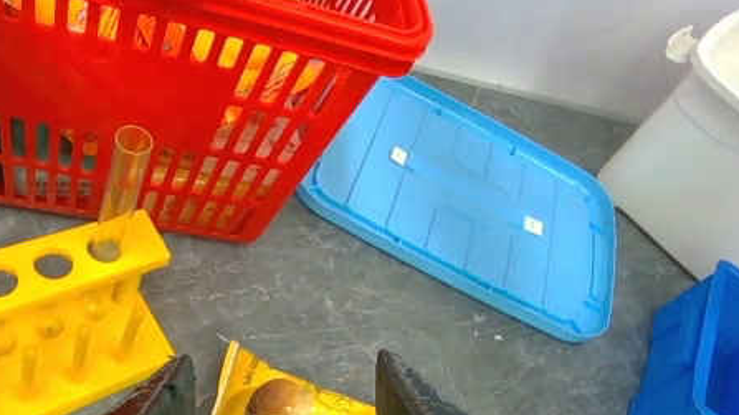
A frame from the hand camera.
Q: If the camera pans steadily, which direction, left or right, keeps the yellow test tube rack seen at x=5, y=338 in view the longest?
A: Left.
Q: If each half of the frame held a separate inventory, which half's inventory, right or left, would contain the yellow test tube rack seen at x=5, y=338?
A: Left.
